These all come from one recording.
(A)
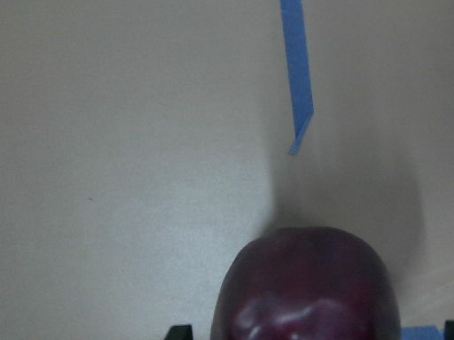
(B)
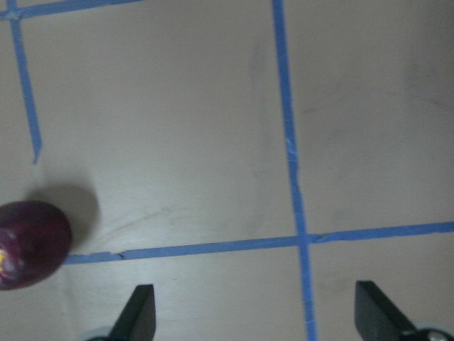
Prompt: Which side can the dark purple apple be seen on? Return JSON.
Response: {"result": "left"}

